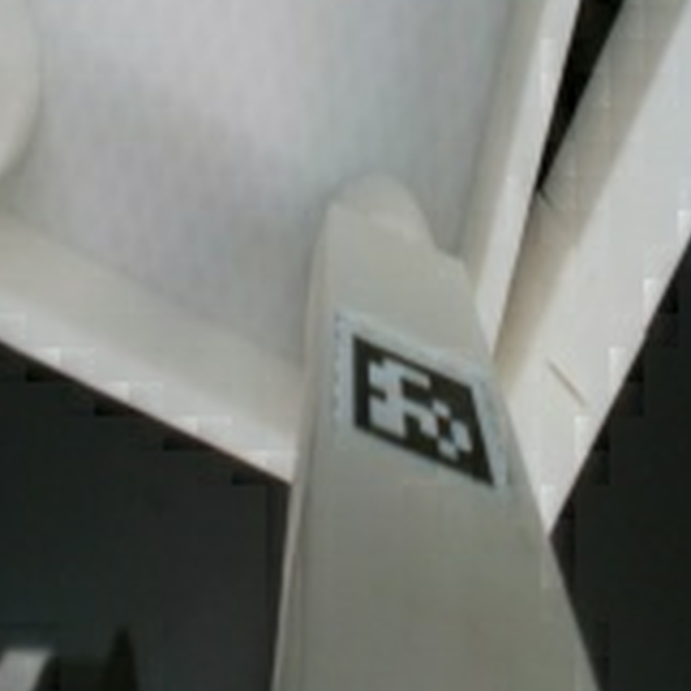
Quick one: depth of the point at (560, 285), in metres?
0.149 meters

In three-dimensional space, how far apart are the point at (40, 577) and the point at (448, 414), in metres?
0.141 meters

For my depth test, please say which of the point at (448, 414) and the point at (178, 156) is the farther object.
the point at (178, 156)

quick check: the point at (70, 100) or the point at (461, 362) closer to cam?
the point at (461, 362)

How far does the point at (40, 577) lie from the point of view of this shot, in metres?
0.197 meters

